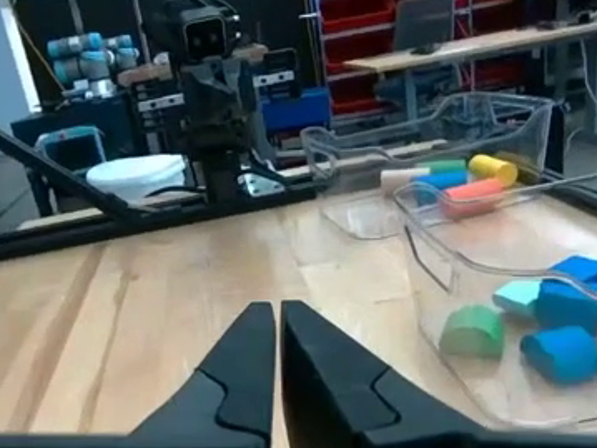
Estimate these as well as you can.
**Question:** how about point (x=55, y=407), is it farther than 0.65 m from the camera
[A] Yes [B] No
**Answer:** B

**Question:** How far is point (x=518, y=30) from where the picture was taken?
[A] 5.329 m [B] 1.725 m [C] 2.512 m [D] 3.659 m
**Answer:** D

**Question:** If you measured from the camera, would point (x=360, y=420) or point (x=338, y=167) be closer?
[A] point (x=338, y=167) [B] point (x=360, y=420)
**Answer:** B

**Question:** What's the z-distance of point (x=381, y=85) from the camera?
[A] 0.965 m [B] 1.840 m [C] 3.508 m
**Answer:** C

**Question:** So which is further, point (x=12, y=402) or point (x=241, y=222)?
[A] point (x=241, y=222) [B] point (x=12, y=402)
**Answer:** A

